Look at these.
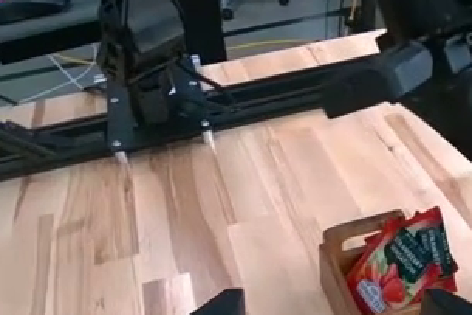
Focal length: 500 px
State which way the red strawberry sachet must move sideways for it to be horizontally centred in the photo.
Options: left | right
left
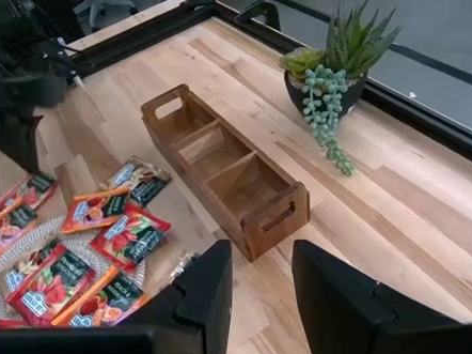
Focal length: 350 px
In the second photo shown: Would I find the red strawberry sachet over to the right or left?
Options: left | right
left
